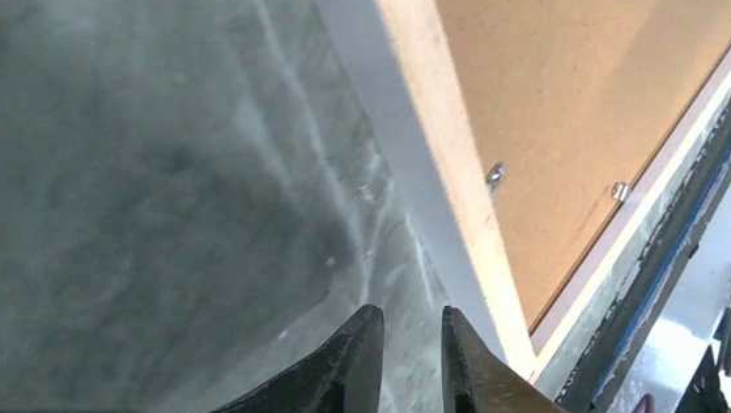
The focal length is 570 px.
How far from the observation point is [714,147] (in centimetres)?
40.7

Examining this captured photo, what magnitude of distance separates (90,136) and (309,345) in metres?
0.081

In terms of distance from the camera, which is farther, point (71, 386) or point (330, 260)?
point (330, 260)

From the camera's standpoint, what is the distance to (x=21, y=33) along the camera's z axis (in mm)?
92

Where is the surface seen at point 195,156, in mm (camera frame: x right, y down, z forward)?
(-33, -10, 118)

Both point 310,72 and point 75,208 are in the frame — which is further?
point 310,72

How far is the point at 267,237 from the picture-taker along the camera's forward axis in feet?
0.449

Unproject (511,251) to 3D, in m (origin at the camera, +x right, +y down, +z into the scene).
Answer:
(0.054, 0.017, 0.204)

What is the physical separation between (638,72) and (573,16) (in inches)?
2.86

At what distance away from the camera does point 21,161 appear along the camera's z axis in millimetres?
97

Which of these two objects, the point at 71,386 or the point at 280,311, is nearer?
the point at 71,386

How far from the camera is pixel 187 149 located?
0.382ft

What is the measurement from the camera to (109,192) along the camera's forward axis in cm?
10.8

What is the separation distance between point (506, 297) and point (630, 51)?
0.387 feet

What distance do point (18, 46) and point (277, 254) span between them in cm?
6.7

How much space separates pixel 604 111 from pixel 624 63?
0.070ft

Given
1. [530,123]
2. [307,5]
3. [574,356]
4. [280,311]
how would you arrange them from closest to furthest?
1. [307,5]
2. [280,311]
3. [530,123]
4. [574,356]

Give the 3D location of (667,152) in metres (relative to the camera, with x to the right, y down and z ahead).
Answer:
(0.160, -0.029, 0.284)

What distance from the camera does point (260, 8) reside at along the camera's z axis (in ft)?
0.387

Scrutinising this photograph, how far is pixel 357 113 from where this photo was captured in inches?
5.68

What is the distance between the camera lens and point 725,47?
31.9 cm

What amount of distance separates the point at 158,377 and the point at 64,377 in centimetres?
2.0

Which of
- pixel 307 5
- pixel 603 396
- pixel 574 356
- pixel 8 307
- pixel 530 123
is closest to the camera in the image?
pixel 8 307
